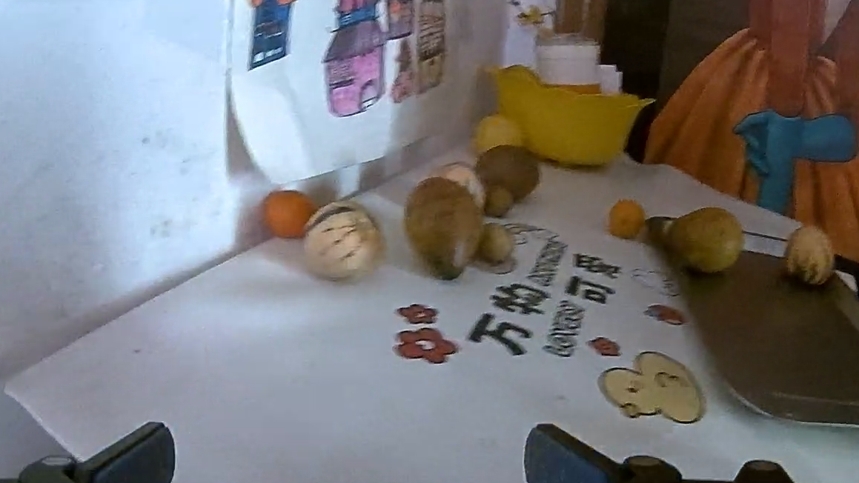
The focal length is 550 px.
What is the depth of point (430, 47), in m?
0.50
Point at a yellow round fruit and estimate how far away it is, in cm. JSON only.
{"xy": [499, 130], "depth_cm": 59.8}
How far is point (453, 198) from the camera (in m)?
0.35
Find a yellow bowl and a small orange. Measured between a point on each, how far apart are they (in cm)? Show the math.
Yellow bowl: pixel (568, 127), depth ≈ 59.0 cm
Small orange: pixel (289, 211), depth ≈ 36.1 cm
Offset across the image ≈ 33.0 cm
Depth offset = 59.0 − 36.1 = 22.9 cm
Distance = √(offset across the image² + depth offset²) = √(33.0² + 22.9²) = 40.2 cm
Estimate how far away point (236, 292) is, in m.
0.31
